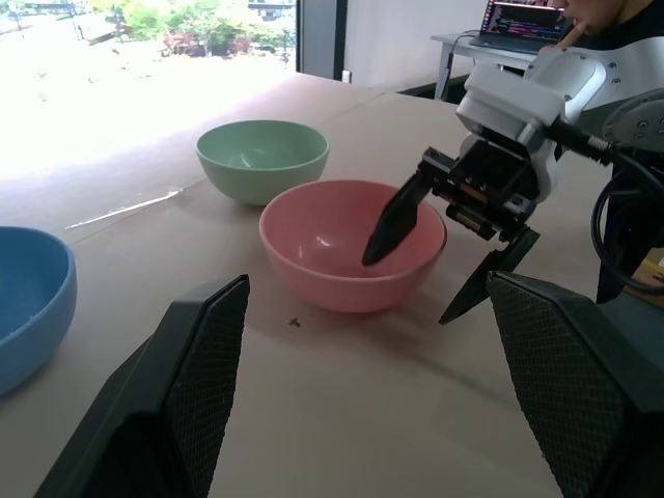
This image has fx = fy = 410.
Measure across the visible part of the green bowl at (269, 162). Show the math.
True span: about 11.4 cm
Edge pixels: (201, 162), (325, 162)
Span in pixels = 325 - 201 = 124 px
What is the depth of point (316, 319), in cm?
28.7
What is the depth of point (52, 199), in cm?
42.7
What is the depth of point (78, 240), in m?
0.36
